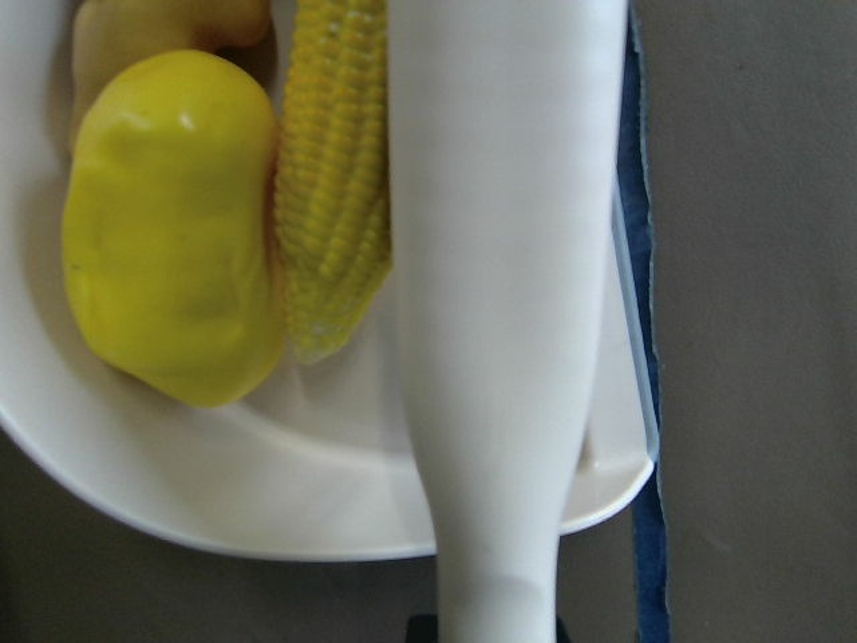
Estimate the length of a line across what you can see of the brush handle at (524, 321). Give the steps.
Real size ≈ 3.3 cm
Edges: (398, 321), (599, 321)
Apparent size = 599 − 398 = 201 px
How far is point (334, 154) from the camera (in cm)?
13.8
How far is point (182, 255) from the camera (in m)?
0.145
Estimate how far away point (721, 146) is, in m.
0.172
